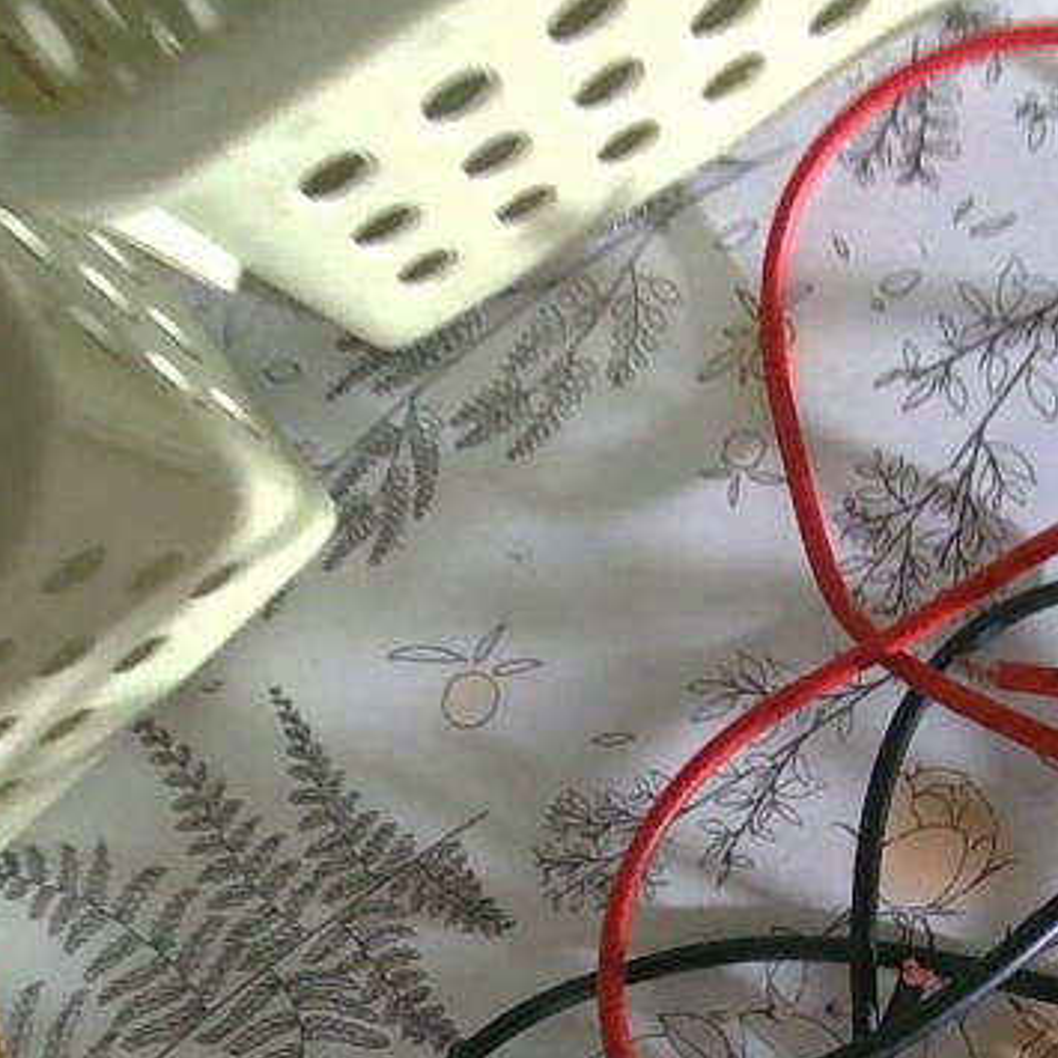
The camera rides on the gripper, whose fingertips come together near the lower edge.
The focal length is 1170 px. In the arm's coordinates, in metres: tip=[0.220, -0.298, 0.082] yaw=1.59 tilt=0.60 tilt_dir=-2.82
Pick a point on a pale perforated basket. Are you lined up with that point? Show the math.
Pale perforated basket: at (400, 102)
Going straight down, the gripper lands at: (665, 897)
Offset right in the image ~ -0.016 m
Offset up in the image ~ 0.082 m
Image right, in the arm's axes = (cos(yaw), sin(yaw)) = (cos(1.59), sin(1.59)) = (-0.019, 1.000)
Image up, in the arm's axes = (-sin(yaw), cos(yaw)) = (-1.000, -0.019)
Move = offset right * image right + offset up * image up = -0.016 * (-0.019, 1.000) + 0.082 * (-1.000, -0.019) = (-0.082, -0.018) m
New position = tip + move = (0.220, -0.298) + (-0.082, -0.018) = (0.138, -0.316) m
Distance to move = sqrt((-0.082)**2 + (-0.018)**2) = 0.084 m
Lined up (within 0.02 m)? 0.084 >= 0.02, so no
